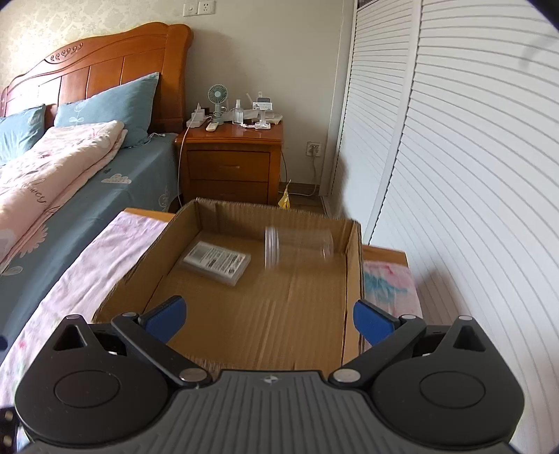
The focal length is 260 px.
What distance separates the spot at pixel 162,328 from the spot at pixel 98,258? Report lengths in centimetres. Answer in JSON. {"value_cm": 36.7}
Which one's further back, the spot at pixel 244,366 or the spot at pixel 98,258? Answer in JSON. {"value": "spot at pixel 98,258"}
Which one is less deep in the scene, the spot at pixel 241,290 or the spot at pixel 269,58? Answer in JSON. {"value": "spot at pixel 241,290"}
What distance is there between the spot at pixel 316,304 and the spot at pixel 244,366? Report lengths in centimetres. Answer in JSON. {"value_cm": 11.8}
How far away from the viewer does the spot at pixel 316,304 sit? Report lengths in centimetres. Answer in JSON. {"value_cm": 31.2}
Camera-to-spot at pixel 162,328 range? Report lengths in centimetres. Answer in JSON. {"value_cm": 10.2}
Tell me how far it is between the spot at pixel 241,290 and the spot at pixel 269,58. Report lengths in centimetres. Answer in JSON. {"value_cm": 129.7}
